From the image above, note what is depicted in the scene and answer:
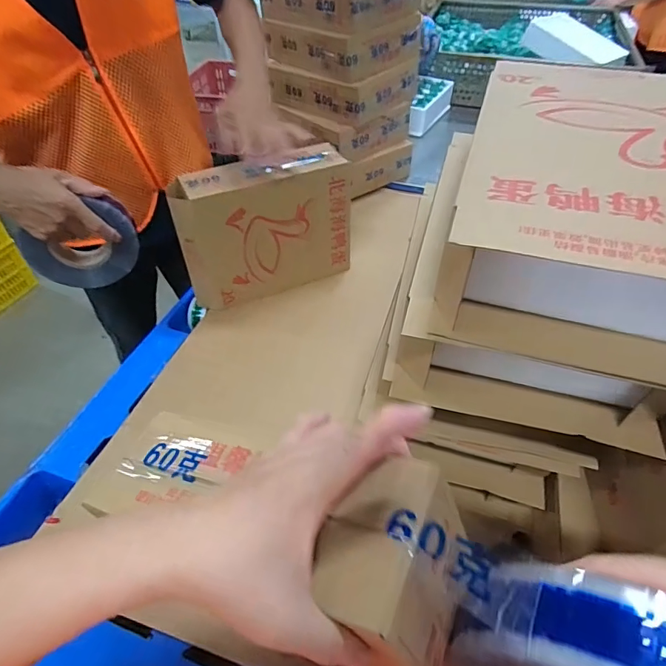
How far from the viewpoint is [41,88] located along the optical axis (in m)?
0.723

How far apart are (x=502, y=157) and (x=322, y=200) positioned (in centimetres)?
51.6

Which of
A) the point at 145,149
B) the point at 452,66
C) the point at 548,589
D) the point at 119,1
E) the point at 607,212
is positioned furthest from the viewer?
the point at 452,66

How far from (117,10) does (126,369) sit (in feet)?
1.907

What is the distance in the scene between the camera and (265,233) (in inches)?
32.27

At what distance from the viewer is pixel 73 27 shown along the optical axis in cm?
67.9

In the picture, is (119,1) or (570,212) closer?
(570,212)

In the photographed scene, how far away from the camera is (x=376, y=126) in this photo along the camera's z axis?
1.091 meters

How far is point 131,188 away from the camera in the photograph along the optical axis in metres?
0.868

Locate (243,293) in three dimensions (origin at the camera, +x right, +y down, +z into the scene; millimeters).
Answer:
(-177, -79, 884)

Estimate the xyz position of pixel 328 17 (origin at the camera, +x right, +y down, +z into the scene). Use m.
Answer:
(-0.009, -0.666, 0.940)

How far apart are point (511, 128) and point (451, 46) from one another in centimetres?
182.6

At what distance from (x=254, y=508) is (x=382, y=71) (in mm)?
1065

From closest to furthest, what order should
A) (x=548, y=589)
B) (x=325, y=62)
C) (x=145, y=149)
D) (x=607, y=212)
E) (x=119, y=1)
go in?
1. (x=548, y=589)
2. (x=607, y=212)
3. (x=119, y=1)
4. (x=145, y=149)
5. (x=325, y=62)

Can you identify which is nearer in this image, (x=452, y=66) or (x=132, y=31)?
(x=132, y=31)

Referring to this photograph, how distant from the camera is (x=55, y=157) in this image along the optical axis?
80.3cm

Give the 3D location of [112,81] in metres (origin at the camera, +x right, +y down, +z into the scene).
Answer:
(-0.370, -0.423, 0.748)

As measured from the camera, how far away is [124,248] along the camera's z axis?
74.7 centimetres

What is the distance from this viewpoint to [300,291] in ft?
3.151

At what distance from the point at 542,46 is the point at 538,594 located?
74.93 inches

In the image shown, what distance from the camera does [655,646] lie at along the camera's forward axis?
181 millimetres

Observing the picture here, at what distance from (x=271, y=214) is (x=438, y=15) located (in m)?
1.907

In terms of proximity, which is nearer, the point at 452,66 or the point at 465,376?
the point at 465,376
